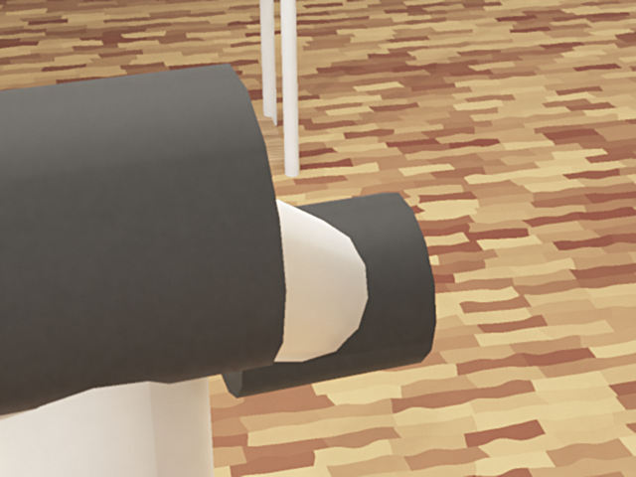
(1) For this image, determine the depth of the surface at (224, 253). Give it in centimeters. Number only.
Solution: 32.4
(2) Is the surface at (65, 369) less than 20 centimetres out from the lens?
Solution: No
(3) closer to camera: the surface at (31, 76) or the surface at (250, 319)?
Solution: surface at (250, 319)
(4) Of the surface at (418, 341) and the surface at (194, 450), which sits deeper in the scene?
Solution: surface at (418, 341)
(5) how about the surface at (495, 115), is it farther than 280 centimetres from the camera
Solution: No
(6) Using depth, how far is the surface at (250, 319) from the surface at (31, 76) (centimeters)? Number only.
Solution: 165.8
